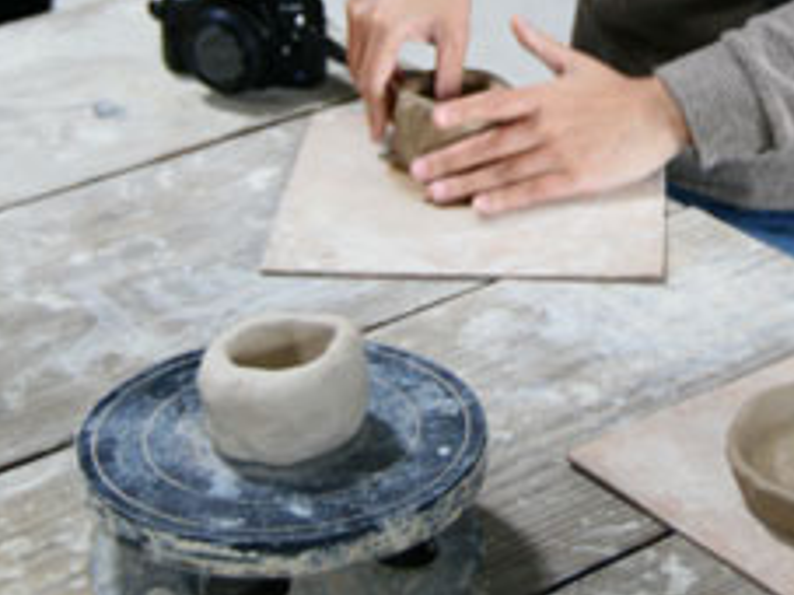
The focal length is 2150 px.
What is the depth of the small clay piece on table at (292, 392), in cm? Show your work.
Opposite edges: (196, 391), (368, 391)
Physical size ≈ 7.5 cm
Size in pixels = 368 - 196 = 172 px
Depth = focal length × physical size / size in pixels = 2150 × 7.5 / 172 = 93.8 cm
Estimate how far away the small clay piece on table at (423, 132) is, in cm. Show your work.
Opposite edges: (480, 70), (399, 169)
Physical size ≈ 8.0 cm
Size in pixels = √((480 - 399)² + (169 - 70)²) = 128 px
Depth = focal length × physical size / size in pixels = 2150 × 8.0 / 128 = 134.4 cm
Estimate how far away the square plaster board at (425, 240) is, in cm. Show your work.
Opposite edges: (282, 192), (667, 202)
Physical size ≈ 22.7 cm
Size in pixels = √((667 - 282)² + (202 - 192)²) = 385 px
Depth = focal length × physical size / size in pixels = 2150 × 22.7 / 385 = 126.8 cm
